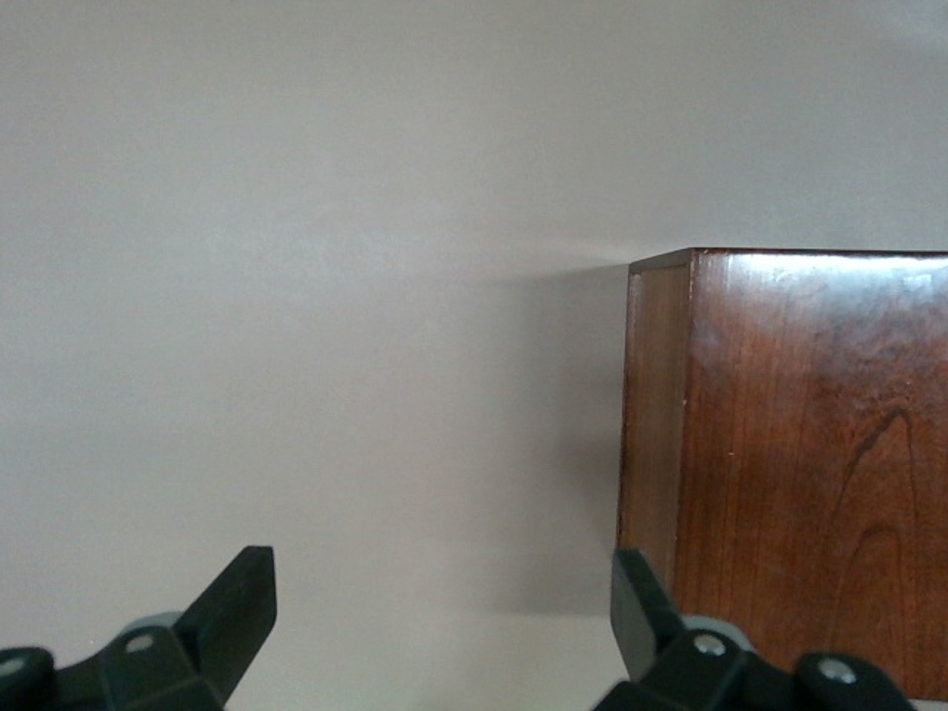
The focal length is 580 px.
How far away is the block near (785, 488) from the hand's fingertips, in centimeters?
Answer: around 35.7 centimetres
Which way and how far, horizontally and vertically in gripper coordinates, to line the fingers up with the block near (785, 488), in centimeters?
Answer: right: 24.0 centimetres, down: 5.5 centimetres
